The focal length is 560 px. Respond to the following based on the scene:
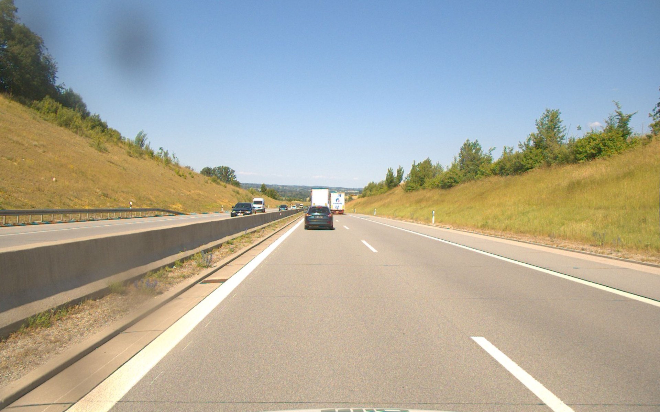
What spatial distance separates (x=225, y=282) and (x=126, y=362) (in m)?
5.48

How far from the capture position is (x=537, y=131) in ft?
172

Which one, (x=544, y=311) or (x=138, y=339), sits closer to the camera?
(x=138, y=339)

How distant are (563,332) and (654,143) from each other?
119 feet

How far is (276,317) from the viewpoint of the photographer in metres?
7.53

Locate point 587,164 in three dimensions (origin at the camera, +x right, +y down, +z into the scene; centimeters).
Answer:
(1760, -255, 3869)

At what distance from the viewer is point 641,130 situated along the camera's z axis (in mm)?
43128

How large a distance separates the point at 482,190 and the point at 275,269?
45.3m

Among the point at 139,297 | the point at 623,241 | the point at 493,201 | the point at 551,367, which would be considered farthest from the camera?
the point at 493,201

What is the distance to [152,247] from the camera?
11451 millimetres

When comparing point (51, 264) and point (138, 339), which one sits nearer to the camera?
point (138, 339)

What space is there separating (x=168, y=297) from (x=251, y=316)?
6.88ft

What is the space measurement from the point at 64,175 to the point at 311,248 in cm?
4185

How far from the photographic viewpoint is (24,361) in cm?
525

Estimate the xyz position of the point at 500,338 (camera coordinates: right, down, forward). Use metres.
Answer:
(1.96, 1.54, 6.58)

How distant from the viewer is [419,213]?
2555 inches

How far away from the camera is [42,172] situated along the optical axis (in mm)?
49405

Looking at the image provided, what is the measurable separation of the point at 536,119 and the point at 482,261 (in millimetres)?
40615

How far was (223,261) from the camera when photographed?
1476 cm

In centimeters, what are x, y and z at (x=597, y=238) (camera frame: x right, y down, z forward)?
(1037, 137, 2197)

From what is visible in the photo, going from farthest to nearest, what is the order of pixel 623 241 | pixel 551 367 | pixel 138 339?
pixel 623 241 > pixel 138 339 > pixel 551 367

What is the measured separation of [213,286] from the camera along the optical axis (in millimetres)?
10575
